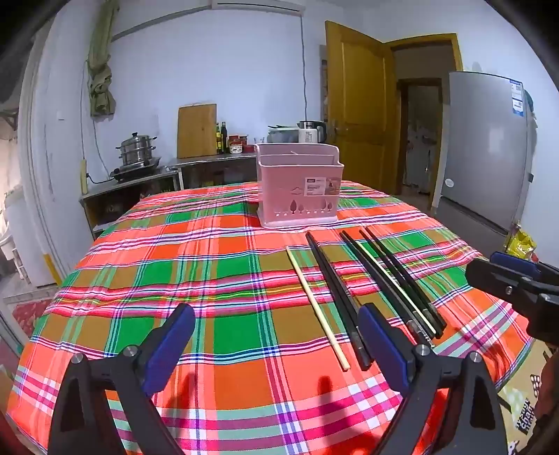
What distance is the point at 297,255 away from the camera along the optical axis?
29.6cm

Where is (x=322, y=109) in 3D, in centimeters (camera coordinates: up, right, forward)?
(128.8, 42.9, 171.9)

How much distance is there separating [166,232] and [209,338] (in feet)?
0.834

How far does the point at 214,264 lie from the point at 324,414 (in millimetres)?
221

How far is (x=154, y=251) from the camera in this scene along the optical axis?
30.3 cm

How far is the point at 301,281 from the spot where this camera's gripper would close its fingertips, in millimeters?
119

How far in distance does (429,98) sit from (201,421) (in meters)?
3.950

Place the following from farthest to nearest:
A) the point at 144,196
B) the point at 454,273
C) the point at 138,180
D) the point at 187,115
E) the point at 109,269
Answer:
the point at 187,115 → the point at 144,196 → the point at 138,180 → the point at 109,269 → the point at 454,273

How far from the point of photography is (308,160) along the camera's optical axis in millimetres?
370

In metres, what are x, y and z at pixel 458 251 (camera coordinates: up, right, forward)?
(-0.013, 0.326, 0.283)

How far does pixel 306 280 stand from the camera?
0.248 meters

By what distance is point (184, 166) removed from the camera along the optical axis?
118.4cm

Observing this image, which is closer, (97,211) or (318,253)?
(318,253)

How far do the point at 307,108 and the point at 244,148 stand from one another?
74.7cm

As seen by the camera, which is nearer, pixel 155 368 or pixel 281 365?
pixel 155 368

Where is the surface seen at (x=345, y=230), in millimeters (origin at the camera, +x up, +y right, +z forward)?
(25, 120, 363)

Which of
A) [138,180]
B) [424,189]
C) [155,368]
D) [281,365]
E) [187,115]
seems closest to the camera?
[155,368]

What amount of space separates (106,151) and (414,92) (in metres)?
4.149

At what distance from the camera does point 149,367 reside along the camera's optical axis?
57 mm

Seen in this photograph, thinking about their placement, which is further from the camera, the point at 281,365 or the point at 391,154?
the point at 391,154

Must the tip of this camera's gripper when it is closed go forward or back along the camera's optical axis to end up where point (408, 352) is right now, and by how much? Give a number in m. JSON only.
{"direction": "back", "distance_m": 0.068}

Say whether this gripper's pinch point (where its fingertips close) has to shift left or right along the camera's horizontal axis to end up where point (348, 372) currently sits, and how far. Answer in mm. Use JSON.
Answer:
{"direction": "right", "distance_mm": 57}

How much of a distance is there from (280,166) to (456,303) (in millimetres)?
318

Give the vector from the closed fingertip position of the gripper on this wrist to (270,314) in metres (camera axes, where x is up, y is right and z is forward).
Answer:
(-0.034, -0.006, 0.073)

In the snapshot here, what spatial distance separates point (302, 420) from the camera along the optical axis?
112 mm

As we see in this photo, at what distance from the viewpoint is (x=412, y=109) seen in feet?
8.529

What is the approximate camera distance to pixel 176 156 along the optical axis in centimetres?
151.5
